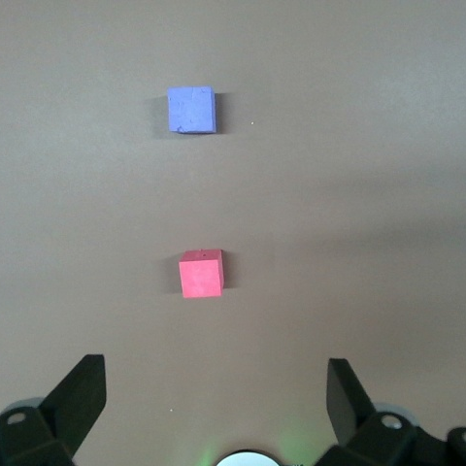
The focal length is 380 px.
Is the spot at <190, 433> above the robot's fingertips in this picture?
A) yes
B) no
B
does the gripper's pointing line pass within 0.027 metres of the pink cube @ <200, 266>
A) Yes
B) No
B
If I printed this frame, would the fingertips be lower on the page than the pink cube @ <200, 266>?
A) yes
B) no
A
